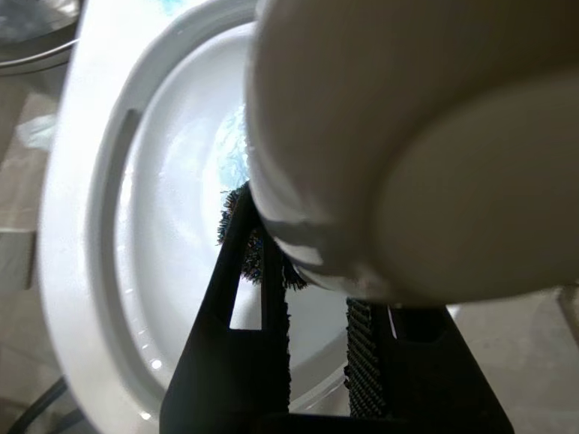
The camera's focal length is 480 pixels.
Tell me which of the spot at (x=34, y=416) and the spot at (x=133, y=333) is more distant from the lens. the spot at (x=34, y=416)
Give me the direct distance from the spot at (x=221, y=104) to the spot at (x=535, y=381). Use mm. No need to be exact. 645 mm
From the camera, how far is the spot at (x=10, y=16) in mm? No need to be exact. 561 mm
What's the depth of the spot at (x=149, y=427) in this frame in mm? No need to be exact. 397 mm
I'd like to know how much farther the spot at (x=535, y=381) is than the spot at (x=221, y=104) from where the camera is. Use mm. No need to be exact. 259 mm
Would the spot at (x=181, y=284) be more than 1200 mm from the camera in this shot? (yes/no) no
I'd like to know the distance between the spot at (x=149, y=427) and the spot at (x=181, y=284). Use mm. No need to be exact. 150 mm
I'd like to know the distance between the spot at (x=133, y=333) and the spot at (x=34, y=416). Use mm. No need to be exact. 509 mm
